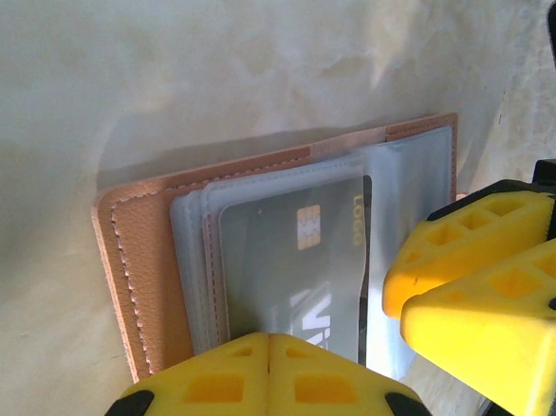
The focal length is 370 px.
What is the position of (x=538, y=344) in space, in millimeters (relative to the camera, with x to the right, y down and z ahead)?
(61, 32, 88)

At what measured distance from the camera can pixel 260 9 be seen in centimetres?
9.5

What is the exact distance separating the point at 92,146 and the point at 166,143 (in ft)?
0.052

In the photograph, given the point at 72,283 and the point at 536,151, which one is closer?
the point at 72,283

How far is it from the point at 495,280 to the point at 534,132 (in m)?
0.239

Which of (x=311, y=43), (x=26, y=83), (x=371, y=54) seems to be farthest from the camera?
(x=371, y=54)

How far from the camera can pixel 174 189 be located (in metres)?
0.080

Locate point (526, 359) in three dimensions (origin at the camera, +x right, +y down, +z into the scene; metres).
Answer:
(0.060, 0.037, 0.091)

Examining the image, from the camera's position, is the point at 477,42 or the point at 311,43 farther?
the point at 477,42

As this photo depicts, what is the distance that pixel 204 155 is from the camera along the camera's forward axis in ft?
0.291

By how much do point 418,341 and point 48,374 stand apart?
9.4cm

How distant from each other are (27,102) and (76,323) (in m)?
0.043

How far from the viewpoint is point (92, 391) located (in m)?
0.077

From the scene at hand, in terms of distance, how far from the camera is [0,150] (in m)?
0.061

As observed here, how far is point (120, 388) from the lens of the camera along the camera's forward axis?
0.265ft

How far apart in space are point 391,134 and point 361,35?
0.119 ft

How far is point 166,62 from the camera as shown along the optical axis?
0.079 meters

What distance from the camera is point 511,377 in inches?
3.72

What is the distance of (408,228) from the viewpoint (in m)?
0.147

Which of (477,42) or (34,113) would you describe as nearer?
(34,113)

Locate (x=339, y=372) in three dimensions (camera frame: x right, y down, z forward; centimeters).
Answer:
(1.2, 3.2, 7.1)

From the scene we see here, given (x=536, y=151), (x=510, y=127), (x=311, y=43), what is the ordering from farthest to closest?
(x=536, y=151), (x=510, y=127), (x=311, y=43)

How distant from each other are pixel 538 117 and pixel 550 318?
26.0cm
